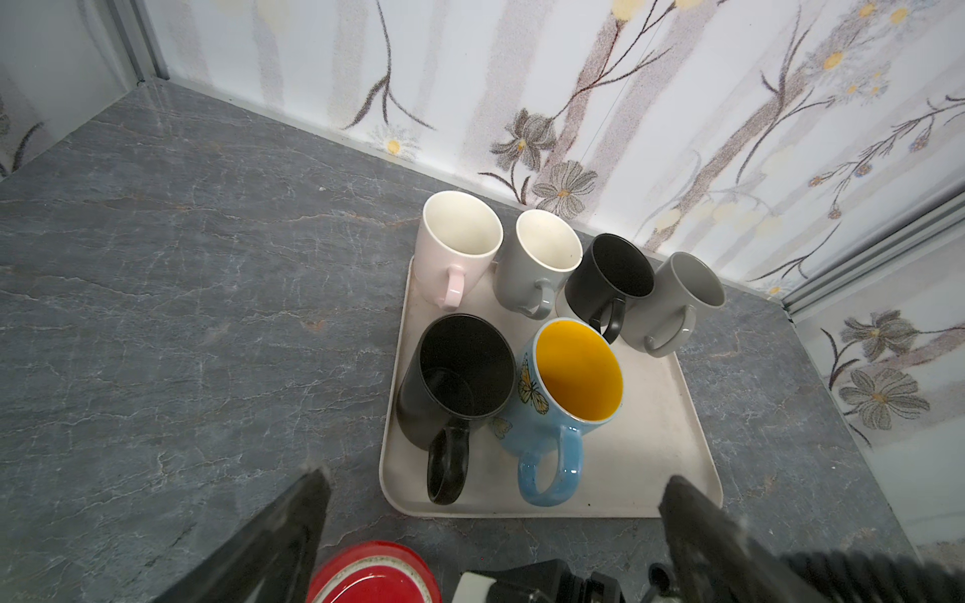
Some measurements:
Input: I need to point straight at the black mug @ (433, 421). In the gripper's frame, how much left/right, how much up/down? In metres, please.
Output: left: 0.041 metres, then down: 0.096 metres
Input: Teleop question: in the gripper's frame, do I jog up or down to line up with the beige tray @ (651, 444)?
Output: down
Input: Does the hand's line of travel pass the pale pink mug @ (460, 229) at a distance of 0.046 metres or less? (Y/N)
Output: Y
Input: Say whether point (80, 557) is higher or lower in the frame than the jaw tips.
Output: lower
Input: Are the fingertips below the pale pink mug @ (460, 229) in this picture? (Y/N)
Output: Y
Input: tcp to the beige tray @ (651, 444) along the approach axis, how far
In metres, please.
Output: about 0.209 metres
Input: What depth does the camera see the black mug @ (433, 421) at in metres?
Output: about 0.242 metres
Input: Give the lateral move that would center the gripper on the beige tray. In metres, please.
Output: right: 0.183 metres
